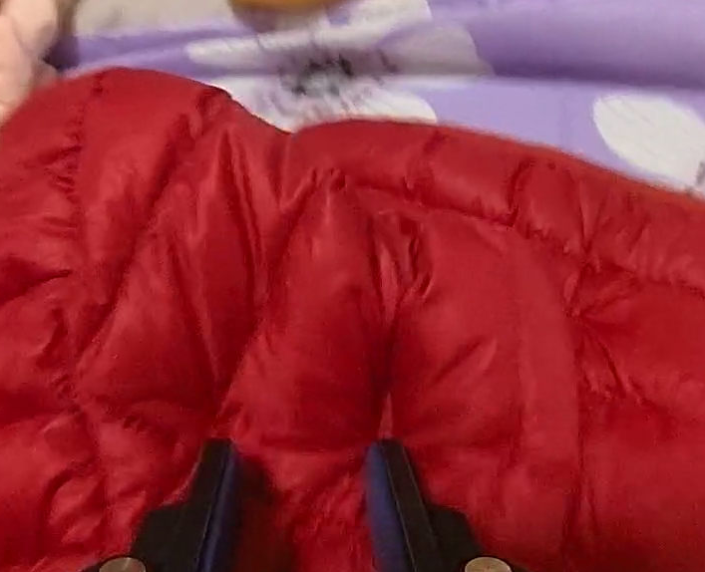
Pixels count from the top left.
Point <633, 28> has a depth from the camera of 30.9 centimetres.
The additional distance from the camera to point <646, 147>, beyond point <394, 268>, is 16.6 centimetres.
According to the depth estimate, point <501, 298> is 12.9 centimetres from the camera.
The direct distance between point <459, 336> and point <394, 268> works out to 2.0 centimetres.
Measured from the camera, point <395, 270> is 13.0 centimetres away.
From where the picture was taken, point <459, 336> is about 12.3 centimetres away.
